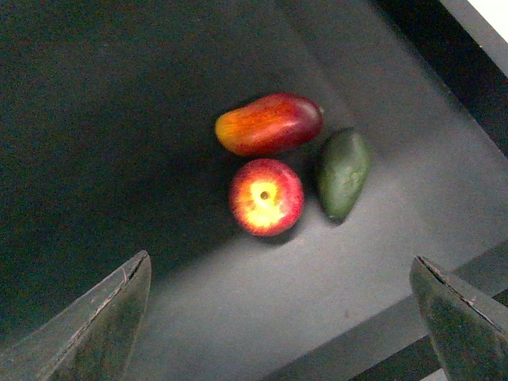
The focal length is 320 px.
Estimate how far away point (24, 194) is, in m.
0.395
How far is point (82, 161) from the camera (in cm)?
40.3
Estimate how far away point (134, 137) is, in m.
0.407
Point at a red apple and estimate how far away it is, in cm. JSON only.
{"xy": [266, 198], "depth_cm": 29.9}
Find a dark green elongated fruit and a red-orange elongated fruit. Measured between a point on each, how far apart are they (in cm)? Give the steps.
Dark green elongated fruit: at (341, 174), depth: about 31.5 cm
Red-orange elongated fruit: at (270, 124), depth: about 33.0 cm
Difference across the image: about 8.8 cm
Depth difference = 33.0 - 31.5 = 1.5 cm
Straight-line distance = sqrt(difference across the image^2 + depth difference^2) = sqrt(8.8^2 + 1.5^2) = 8.9 cm
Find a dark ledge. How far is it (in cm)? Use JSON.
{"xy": [381, 334], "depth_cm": 32.2}
